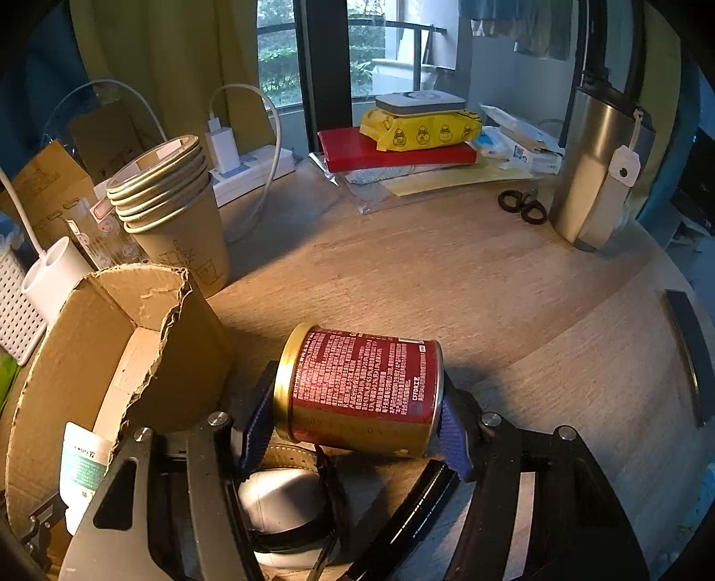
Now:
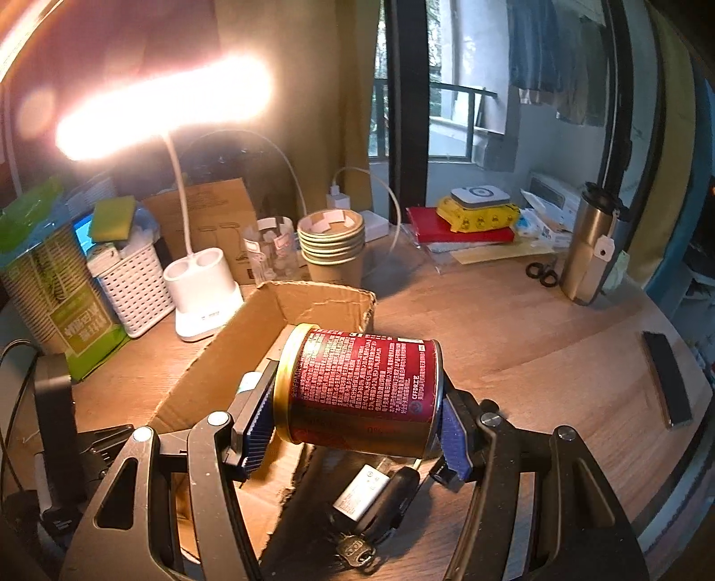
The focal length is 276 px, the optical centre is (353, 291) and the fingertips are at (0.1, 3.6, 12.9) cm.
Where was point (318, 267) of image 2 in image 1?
[141, 236]
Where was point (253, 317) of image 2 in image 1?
[77, 330]
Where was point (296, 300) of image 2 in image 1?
[123, 295]
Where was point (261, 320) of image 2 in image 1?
[91, 330]
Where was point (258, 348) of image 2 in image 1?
[98, 369]
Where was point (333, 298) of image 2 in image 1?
[154, 287]
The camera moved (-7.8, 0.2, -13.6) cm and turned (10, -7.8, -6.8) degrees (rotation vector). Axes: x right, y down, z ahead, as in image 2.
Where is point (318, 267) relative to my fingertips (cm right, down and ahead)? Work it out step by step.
Match in image 1: (141, 236)
Lens distortion: too large to triangulate
Estimated depth: about 29.3 cm
Right of the camera: about -3.7 cm
Down from the camera: about -2.7 cm
Offset = (right, down, depth) - fingertips = (-3.7, -2.7, 29.3) - (0.1, 3.6, 12.9) = (-3.8, -6.3, 16.4) cm
Between the fingers? no
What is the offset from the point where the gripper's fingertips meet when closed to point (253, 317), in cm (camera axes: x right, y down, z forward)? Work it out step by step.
Match in image 1: (77, 330)
Lens distortion: too large to triangulate
Estimated depth: about 27.6 cm
Right of the camera: about -10.5 cm
Down from the camera: about 2.7 cm
Offset = (right, down, depth) - fingertips = (-10.5, 2.7, 27.6) - (0.1, 3.6, 12.9) = (-10.6, -0.9, 14.7) cm
Between the fingers? no
